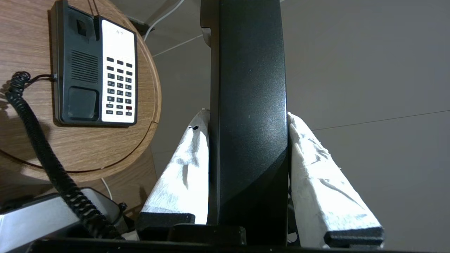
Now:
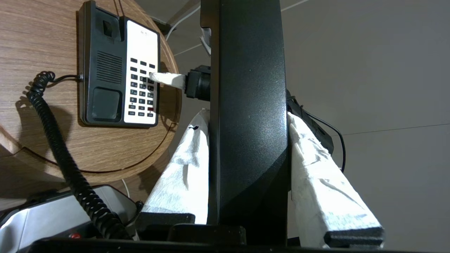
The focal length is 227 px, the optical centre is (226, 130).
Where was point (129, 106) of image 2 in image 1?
[107, 105]
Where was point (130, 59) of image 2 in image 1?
[107, 58]
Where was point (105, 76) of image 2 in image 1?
[81, 75]
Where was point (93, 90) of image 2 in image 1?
[68, 90]
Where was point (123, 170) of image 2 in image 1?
[103, 169]
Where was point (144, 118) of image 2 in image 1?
[122, 117]
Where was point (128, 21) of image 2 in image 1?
[103, 21]
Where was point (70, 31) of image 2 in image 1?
[42, 30]
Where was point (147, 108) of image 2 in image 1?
[125, 107]
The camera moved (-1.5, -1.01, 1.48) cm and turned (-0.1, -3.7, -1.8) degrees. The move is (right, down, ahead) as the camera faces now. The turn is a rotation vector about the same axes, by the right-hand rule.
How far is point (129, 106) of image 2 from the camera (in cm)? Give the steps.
In image 1: (107, 105)
Lens distortion: small
With the camera's turn undone = (107, 105) rotated by (0.1, 3.7, 1.8) degrees = (126, 102)
Parallax in y = 102 - 106 = -4 px, too small to triangulate
Depth by eye ≈ 44.6 cm
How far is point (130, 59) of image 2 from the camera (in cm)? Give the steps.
In image 1: (107, 58)
Lens distortion: small
With the camera's turn undone = (107, 58) rotated by (0.1, 3.7, 1.8) degrees = (127, 56)
Parallax in x = 127 - 130 = -3 px, too small to triangulate
Depth by eye ≈ 45.3 cm
